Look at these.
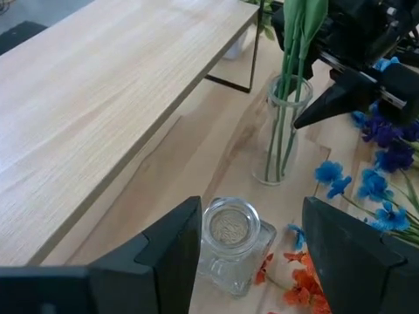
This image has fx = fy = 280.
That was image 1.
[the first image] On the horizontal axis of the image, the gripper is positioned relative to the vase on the left.
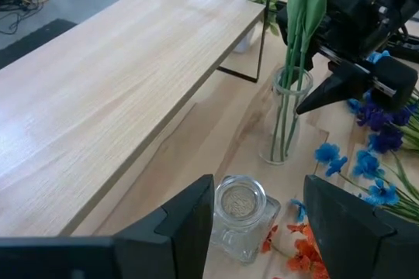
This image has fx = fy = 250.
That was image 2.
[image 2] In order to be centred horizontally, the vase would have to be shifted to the left.
